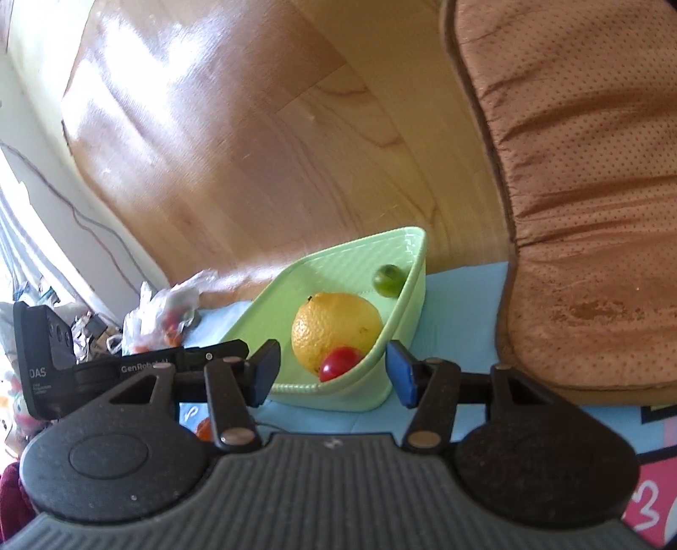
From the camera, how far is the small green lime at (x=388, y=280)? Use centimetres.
25.9 centimetres
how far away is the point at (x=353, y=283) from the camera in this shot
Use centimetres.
31.3 centimetres
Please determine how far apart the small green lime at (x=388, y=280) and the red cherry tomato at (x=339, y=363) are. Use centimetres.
10.5 centimetres
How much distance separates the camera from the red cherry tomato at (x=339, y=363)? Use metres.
0.175 metres
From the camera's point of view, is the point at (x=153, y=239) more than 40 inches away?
no
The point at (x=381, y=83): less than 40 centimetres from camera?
yes
